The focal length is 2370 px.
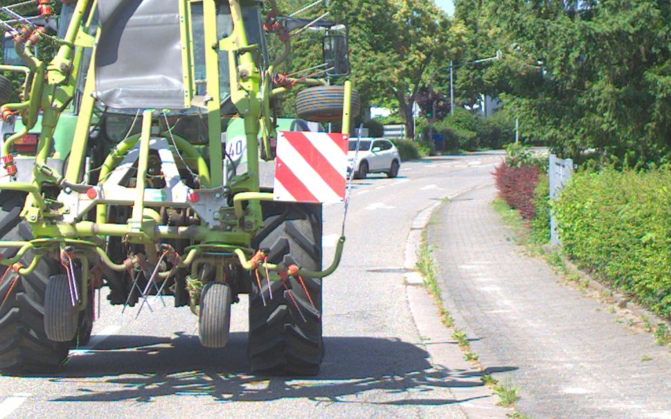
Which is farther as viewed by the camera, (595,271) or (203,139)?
(595,271)

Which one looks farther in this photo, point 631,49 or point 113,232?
point 631,49

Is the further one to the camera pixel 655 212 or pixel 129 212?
pixel 655 212

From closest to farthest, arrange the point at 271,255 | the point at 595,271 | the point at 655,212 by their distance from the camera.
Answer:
the point at 271,255
the point at 655,212
the point at 595,271

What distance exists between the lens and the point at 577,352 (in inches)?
733

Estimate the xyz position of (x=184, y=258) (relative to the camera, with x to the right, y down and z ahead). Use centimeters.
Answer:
(-103, 33, 1610)

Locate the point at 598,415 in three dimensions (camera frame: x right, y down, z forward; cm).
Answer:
(156, 121, 1417)

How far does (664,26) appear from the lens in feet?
119

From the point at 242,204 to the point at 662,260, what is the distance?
6.96 metres

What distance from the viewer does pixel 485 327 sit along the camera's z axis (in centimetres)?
2130

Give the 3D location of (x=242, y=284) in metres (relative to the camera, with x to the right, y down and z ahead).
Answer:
(-0.58, 0.46, 14.65)

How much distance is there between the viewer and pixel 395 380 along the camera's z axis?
16584mm

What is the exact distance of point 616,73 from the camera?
39530 millimetres

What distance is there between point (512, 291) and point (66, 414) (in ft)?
42.7

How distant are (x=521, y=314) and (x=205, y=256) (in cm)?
942

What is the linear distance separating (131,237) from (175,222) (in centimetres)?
177

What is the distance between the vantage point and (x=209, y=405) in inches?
579

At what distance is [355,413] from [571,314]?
8.54 metres

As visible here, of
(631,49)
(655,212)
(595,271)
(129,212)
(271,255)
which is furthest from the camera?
(631,49)

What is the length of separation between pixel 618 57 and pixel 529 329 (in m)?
15.0

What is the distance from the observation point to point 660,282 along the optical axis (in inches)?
783

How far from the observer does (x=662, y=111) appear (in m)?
36.5

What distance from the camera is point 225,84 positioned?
14.4 meters
